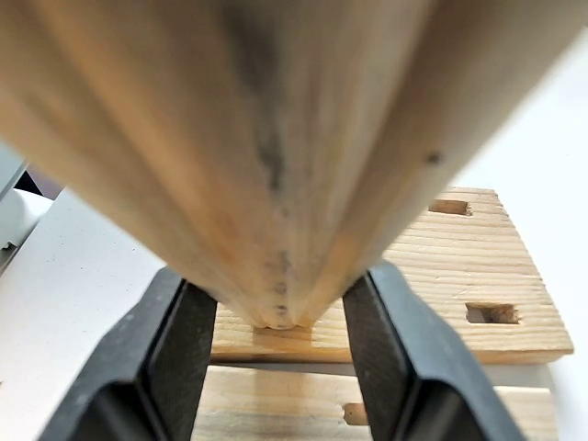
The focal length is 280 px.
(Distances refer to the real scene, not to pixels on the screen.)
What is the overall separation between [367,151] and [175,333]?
54mm

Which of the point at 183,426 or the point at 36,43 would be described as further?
the point at 183,426

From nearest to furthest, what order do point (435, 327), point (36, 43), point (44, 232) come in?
point (36, 43) → point (435, 327) → point (44, 232)

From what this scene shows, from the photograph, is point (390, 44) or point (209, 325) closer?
point (390, 44)

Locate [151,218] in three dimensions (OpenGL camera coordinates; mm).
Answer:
(-25, 3, -50)

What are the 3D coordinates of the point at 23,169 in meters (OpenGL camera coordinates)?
(-0.175, 0.044, -0.181)

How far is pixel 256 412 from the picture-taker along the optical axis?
0.107 metres

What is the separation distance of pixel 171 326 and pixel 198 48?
0.172 ft

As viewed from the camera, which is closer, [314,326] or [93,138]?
[93,138]

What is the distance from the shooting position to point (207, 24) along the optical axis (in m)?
0.030

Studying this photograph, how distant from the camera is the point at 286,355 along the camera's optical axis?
12.0 cm

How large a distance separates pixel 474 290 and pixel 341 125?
0.145 m

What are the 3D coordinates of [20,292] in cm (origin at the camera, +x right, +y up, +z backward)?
(-16.9, -3.5, -17.3)

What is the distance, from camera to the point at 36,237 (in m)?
0.195

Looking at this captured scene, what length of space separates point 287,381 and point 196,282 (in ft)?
0.231

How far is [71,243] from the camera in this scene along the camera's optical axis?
0.194 metres

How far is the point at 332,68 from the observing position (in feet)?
0.109

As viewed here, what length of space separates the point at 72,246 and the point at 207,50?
0.708 ft

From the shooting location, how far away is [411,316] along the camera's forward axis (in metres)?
0.061

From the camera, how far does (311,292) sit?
73 mm

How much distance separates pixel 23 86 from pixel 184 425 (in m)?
0.073

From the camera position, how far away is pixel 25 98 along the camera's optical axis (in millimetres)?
34

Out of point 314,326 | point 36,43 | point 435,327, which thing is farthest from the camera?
point 314,326
